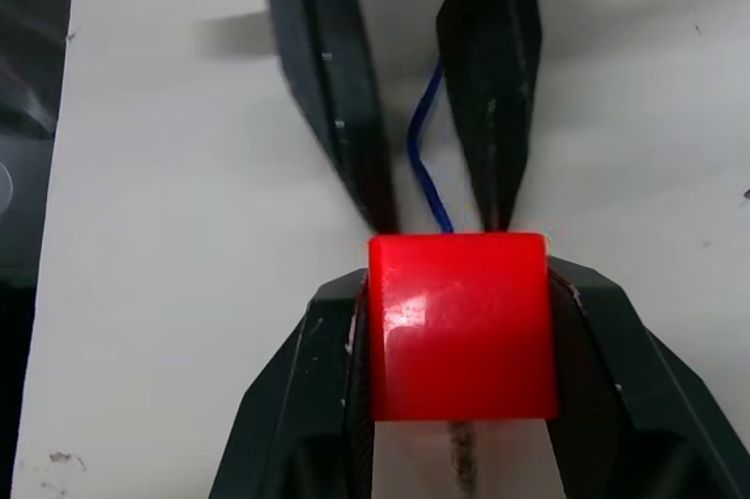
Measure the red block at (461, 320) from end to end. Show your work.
True span ~ 2.9 cm
Endpoints: (460, 235), (464, 419)
Apparent span = sqrt((464 - 460)**2 + (419 - 235)**2) = 184 px
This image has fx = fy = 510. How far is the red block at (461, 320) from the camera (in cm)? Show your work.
Depth = focal length * true span / apparent span = 510 * 2.9 / 184 = 8.0 cm
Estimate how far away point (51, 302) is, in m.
0.114
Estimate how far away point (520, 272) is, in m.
0.082
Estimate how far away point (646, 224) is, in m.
0.113
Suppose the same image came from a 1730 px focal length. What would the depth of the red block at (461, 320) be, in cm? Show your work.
Depth = focal length * true span / apparent span = 1730 * 2.9 / 184 = 27.3 cm
